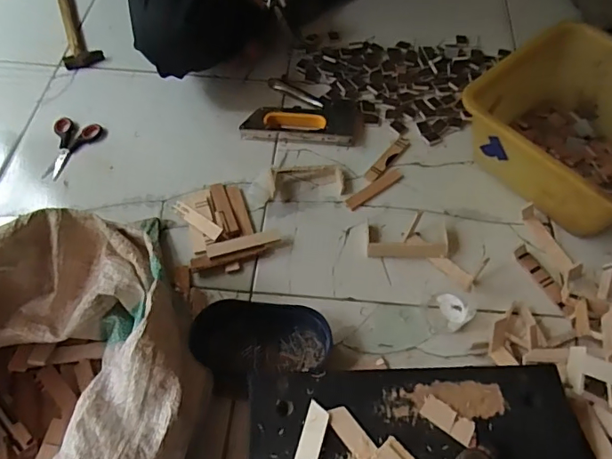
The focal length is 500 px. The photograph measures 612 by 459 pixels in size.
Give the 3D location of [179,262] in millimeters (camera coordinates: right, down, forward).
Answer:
(-166, 44, 654)

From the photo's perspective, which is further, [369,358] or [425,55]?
[425,55]

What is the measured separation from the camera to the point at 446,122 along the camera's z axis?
0.778 metres

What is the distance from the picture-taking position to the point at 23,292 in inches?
20.09

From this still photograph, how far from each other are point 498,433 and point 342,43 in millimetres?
673

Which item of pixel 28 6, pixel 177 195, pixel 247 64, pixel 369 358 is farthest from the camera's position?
pixel 28 6

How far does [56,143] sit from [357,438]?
2.038ft

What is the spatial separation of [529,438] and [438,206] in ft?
1.168

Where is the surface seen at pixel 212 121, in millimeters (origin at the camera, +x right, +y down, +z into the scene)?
(-148, -170, 786)

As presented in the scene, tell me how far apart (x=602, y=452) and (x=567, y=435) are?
0.194 ft

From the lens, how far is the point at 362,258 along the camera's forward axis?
0.660m

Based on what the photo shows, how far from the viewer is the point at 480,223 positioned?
27.19 inches

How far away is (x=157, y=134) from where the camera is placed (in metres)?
0.777

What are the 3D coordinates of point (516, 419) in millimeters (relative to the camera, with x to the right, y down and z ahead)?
(180, 162, 428)

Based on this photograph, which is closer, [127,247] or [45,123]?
[127,247]

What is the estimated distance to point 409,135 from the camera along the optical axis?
2.518 feet

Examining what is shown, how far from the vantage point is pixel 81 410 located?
44.2 centimetres

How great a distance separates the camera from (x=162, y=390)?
0.460 m

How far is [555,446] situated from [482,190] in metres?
0.383

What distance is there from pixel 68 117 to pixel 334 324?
52.6 centimetres

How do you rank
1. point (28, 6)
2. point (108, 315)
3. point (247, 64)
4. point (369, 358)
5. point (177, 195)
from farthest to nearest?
point (28, 6) > point (247, 64) > point (177, 195) > point (369, 358) > point (108, 315)

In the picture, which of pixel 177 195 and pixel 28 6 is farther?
pixel 28 6

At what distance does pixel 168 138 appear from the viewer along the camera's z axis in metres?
0.775
